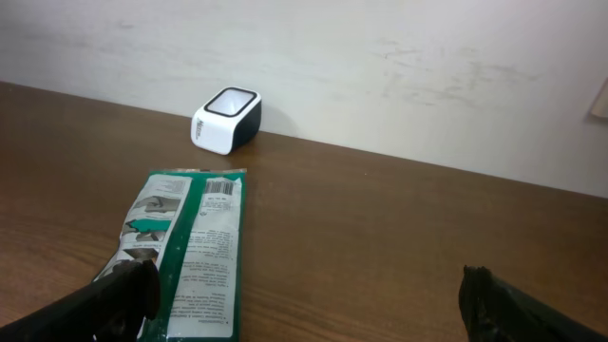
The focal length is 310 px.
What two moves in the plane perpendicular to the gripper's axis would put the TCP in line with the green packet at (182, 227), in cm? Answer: In the gripper's own frame, pointing the fingers straight at the green packet at (182, 227) calls for a shift of 13.1 cm left and 12.6 cm down.
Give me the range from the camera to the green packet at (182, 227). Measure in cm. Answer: Looking through the camera, the green packet at (182, 227) is about 33.6 cm away.
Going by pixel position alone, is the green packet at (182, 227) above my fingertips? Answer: Yes.
